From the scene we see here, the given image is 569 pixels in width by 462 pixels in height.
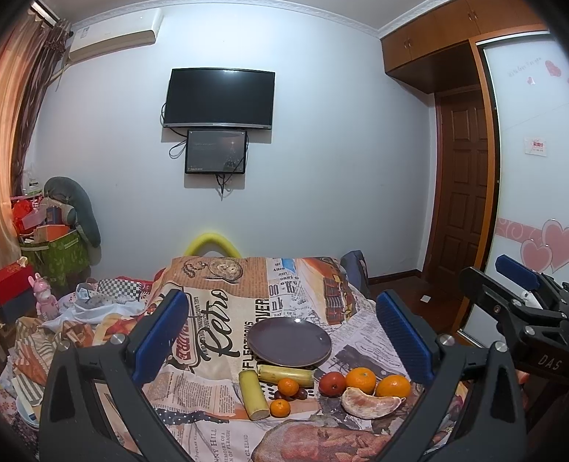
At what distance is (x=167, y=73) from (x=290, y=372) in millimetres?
1788

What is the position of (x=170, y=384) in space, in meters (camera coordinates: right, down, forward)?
(-0.198, 0.269, 0.289)

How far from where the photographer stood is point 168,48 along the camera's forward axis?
1.076 metres

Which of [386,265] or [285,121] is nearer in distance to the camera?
[285,121]

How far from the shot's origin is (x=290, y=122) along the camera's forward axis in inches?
58.22

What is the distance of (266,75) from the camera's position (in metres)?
1.286

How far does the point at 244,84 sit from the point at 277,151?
0.534 meters

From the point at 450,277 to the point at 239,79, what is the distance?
2.490 m

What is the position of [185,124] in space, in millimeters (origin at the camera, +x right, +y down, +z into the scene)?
(-629, -677, 1224)

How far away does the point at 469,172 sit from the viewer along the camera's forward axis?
1494 millimetres

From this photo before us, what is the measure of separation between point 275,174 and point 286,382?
4.546 ft

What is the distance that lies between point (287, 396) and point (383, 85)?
7.380 ft

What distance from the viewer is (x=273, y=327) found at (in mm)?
532

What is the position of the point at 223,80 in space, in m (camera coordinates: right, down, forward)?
(-0.406, -0.998, 1.216)

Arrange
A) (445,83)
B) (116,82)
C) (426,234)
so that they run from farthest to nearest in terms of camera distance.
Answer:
(426,234), (445,83), (116,82)

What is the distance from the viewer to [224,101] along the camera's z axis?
1257 millimetres

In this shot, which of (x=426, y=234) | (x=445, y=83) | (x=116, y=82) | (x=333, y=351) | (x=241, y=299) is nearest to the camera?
(x=333, y=351)

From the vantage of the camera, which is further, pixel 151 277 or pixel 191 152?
pixel 151 277

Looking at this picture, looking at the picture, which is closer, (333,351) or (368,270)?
(333,351)

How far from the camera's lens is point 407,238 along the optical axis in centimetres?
206.0

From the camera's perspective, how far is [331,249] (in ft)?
5.937

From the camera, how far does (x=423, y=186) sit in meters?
1.976

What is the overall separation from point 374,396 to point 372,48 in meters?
2.427
